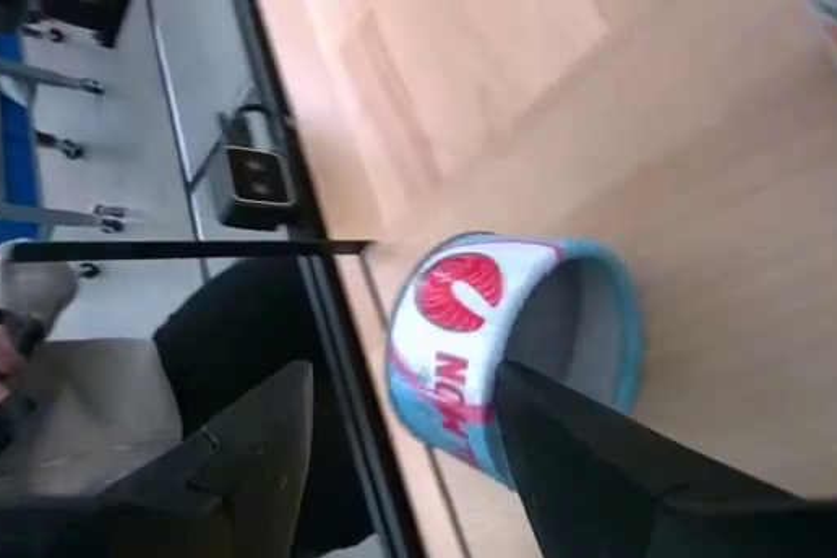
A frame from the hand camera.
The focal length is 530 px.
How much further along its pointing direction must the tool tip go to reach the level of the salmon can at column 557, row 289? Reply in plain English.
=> The axial distance from the jaws to the salmon can at column 557, row 289 is 0.040 m.
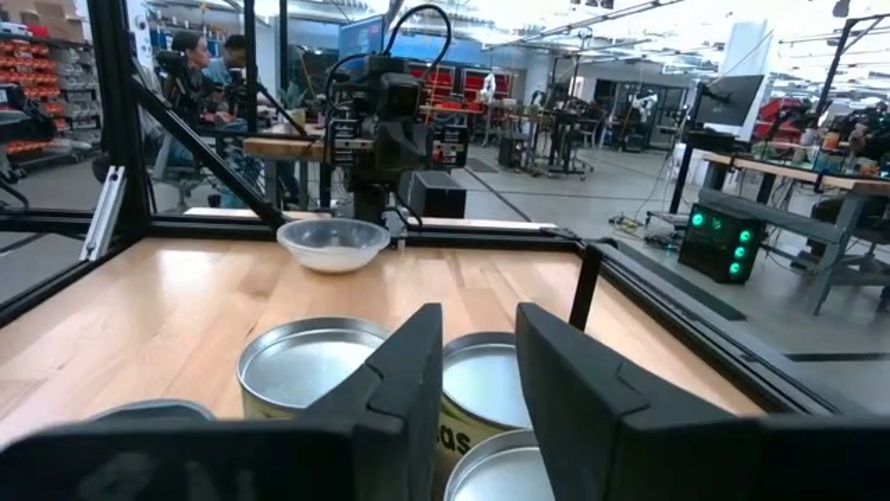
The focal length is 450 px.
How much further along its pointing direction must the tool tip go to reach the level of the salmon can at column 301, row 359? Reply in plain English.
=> The axial distance from the jaws to the salmon can at column 301, row 359 is 0.059 m.
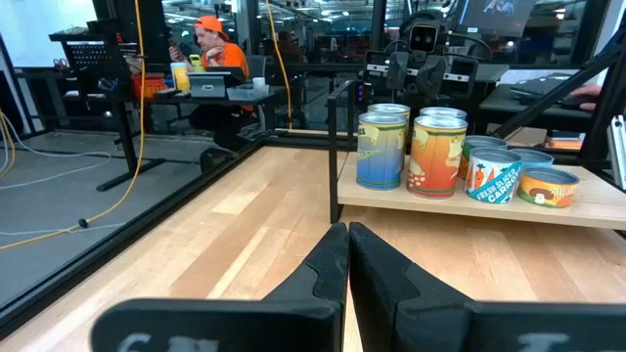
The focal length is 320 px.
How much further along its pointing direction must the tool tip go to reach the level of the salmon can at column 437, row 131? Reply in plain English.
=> The axial distance from the jaws to the salmon can at column 437, row 131 is 0.305 m.
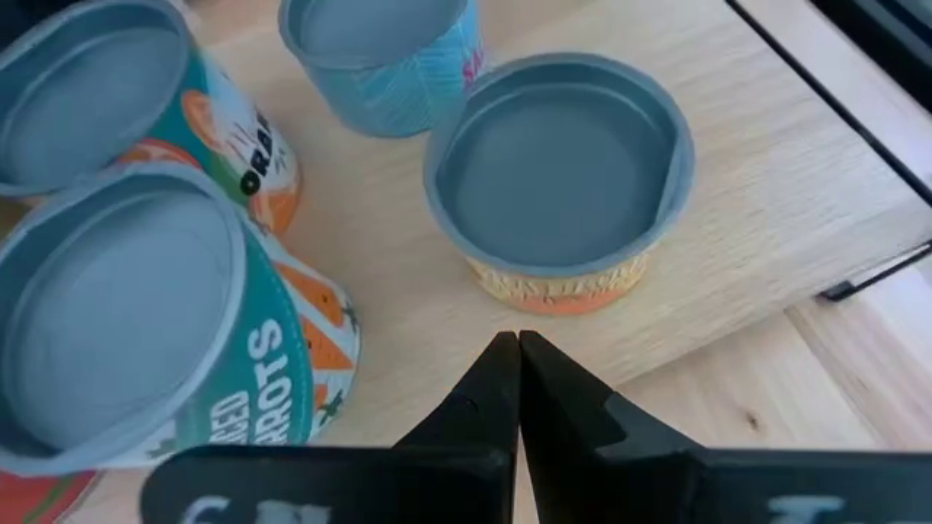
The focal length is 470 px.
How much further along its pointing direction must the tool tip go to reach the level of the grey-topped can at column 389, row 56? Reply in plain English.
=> The axial distance from the jaws to the grey-topped can at column 389, row 56 is 0.056 m.
